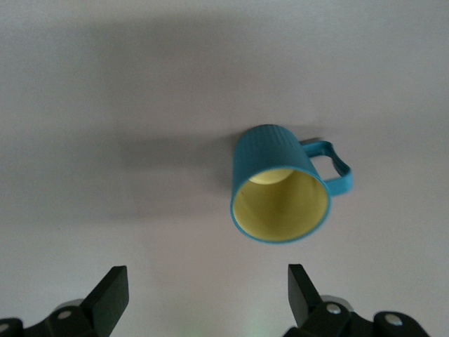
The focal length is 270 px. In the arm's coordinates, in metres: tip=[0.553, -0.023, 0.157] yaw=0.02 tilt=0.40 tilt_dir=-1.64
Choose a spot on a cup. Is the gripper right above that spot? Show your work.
Cup: pixel (281, 199)
Where the gripper would land: (220, 153)
Gap right in the picture ≈ 0.066 m
Gap up in the picture ≈ -0.035 m
Picture right, in the arm's axes = (cos(yaw), sin(yaw)) = (cos(0.02), sin(0.02)) = (1.000, 0.020)
Picture up, in the arm's axes = (-sin(yaw), cos(yaw)) = (-0.020, 1.000)
Move = gap right × picture right + gap up × picture up = 0.066 × (1.000, 0.020) + (-0.035) × (-0.020, 1.000) = (0.067, -0.034) m
Target = tip + move = (0.553, -0.023) + (0.067, -0.034) = (0.620, -0.057) m
Distance to move = √(0.067² + (-0.034)²) = 0.075 m
Lined up (within 0.02 m)? 0.075 ≥ 0.02, so no
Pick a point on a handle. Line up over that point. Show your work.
Handle: pixel (340, 185)
Where the gripper would land: (220, 153)
Gap right in the picture ≈ 0.104 m
Gap up in the picture ≈ 0.010 m, after correcting for the viewing angle (in raw pixels, the point is below the landing spot)
Picture right, in the arm's axes = (cos(yaw), sin(yaw)) = (cos(0.02), sin(0.02)) = (1.000, 0.020)
Picture up, in the arm's axes = (-sin(yaw), cos(yaw)) = (-0.020, 1.000)
Move = gap right × picture right + gap up × picture up = 0.104 × (1.000, 0.020) + 0.010 × (-0.020, 1.000) = (0.104, 0.012) m
Target = tip + move = (0.553, -0.023) + (0.104, 0.012) = (0.657, -0.011) m
Distance to move = √(0.104² + 0.012²) = 0.105 m
Lined up before moving (within 0.02 m)? 0.105 ≥ 0.02, so no
